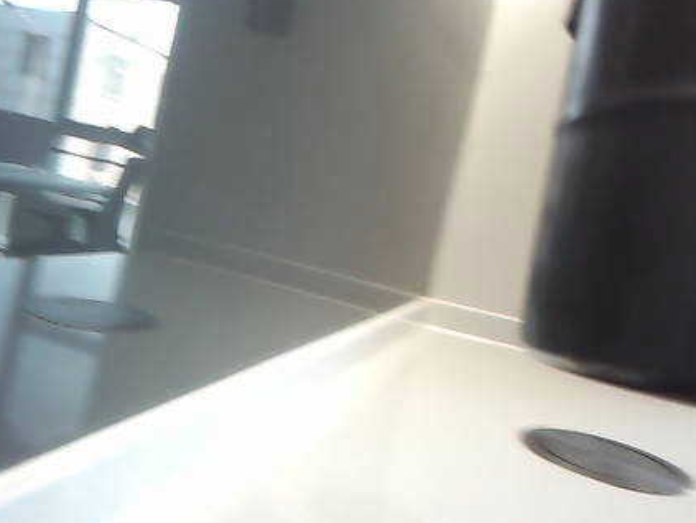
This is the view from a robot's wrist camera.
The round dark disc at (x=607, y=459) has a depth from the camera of 773 millimeters.
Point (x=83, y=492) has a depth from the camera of 398 millimeters.
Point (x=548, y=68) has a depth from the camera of 1250 millimeters.
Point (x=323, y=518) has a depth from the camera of 500 millimeters.
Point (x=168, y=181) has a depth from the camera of 452 millimeters.
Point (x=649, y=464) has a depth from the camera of 790 millimeters.
